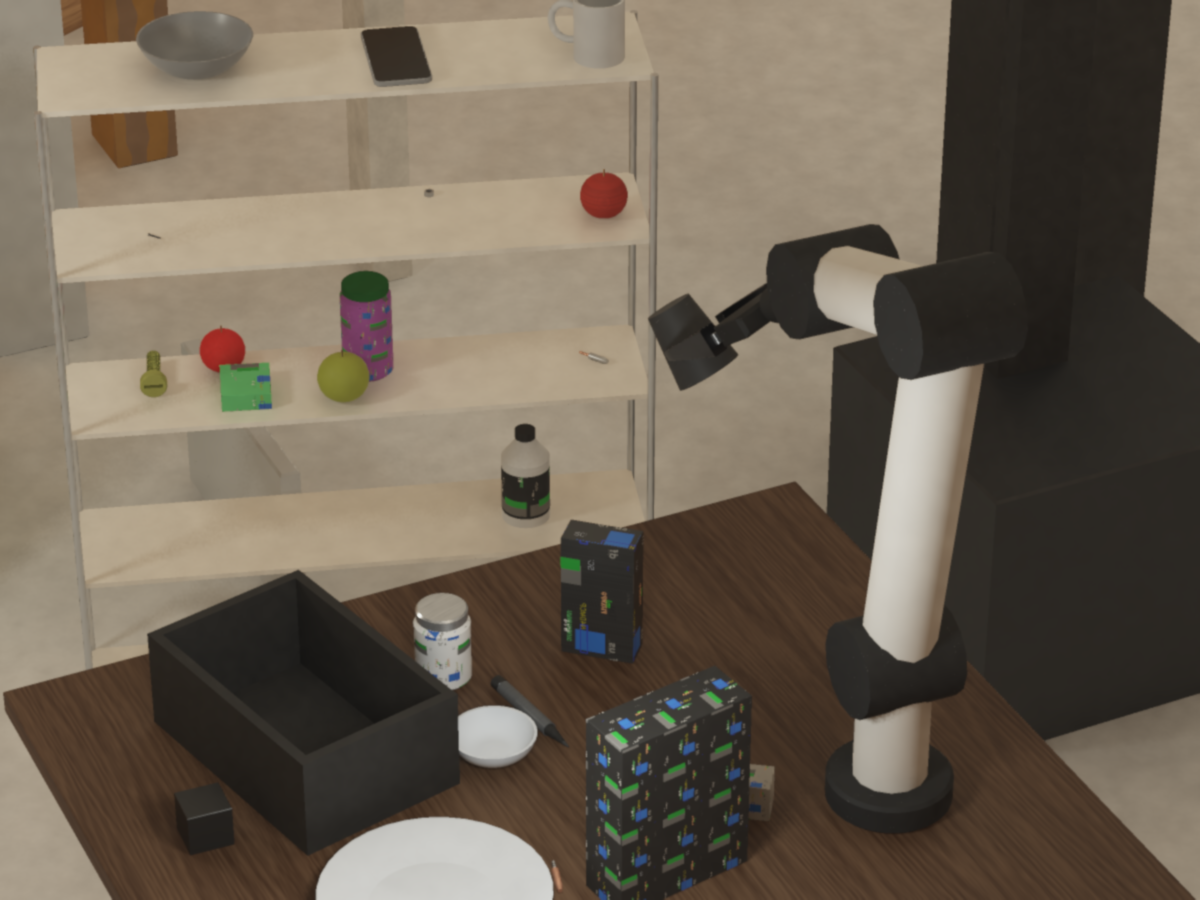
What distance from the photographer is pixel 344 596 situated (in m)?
5.53

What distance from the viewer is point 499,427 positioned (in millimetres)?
5930

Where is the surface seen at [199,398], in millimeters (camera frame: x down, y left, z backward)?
(-72, 556, -5052)

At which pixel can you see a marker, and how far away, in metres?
[526,708], 4.034 metres

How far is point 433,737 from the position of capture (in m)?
3.88

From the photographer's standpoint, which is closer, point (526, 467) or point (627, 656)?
point (627, 656)

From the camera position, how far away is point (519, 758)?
3.95 m

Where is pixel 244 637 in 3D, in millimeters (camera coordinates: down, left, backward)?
(209, 396, -4053)

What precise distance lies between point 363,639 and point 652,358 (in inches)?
45.07

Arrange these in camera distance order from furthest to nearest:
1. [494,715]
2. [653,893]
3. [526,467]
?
[526,467], [494,715], [653,893]

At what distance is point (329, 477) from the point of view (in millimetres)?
5804

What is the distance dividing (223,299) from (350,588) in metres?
0.91

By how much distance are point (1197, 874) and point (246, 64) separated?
1.69m

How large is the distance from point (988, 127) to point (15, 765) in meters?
1.78

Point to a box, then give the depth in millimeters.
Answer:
(602, 591), 4089 millimeters

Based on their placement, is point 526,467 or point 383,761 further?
point 526,467

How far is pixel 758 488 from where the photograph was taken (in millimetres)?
5778

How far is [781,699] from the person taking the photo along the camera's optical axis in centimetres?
407.4

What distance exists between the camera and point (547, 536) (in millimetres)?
5207
